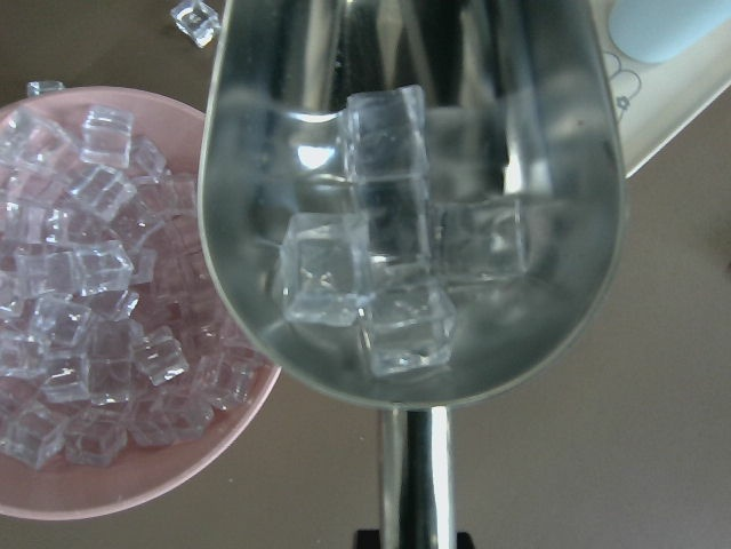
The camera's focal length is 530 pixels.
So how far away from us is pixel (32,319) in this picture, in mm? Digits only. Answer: 277
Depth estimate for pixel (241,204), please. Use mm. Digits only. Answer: 129
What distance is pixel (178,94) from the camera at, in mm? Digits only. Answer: 352
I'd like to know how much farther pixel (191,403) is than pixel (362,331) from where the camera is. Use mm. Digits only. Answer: 151
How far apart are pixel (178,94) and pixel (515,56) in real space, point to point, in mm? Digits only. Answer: 277
